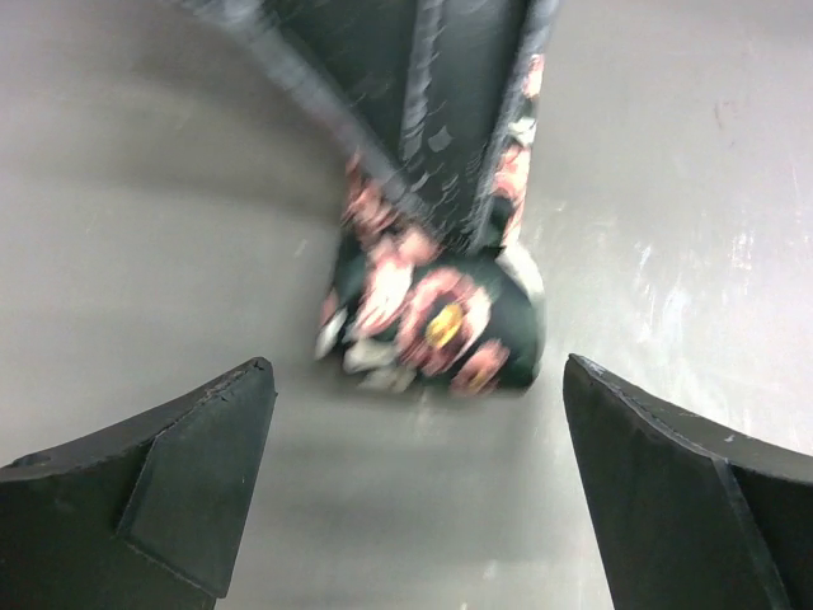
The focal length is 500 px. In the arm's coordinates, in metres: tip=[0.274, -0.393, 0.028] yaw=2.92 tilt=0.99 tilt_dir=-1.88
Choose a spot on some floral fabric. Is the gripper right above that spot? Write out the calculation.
Floral fabric: pixel (416, 311)
Where the gripper would land: (416, 369)
Gap right in the image ~ -0.002 m
Gap up in the image ~ 0.015 m
Image right, in the arm's axes = (cos(yaw), sin(yaw)) = (cos(2.92), sin(2.92)) = (-0.976, 0.220)
Image up, in the arm's axes = (-sin(yaw), cos(yaw)) = (-0.220, -0.976)
Move = gap right * image right + gap up * image up = -0.002 * (-0.976, 0.220) + 0.015 * (-0.220, -0.976) = (-0.001, -0.015) m
Goal = tip + move = (0.274, -0.393) + (-0.001, -0.015) = (0.273, -0.408) m
Length of the move = sqrt((-0.001)**2 + (-0.015)**2) = 0.015 m
Lined up (within 0.02 m)? 0.015 < 0.02, so yes
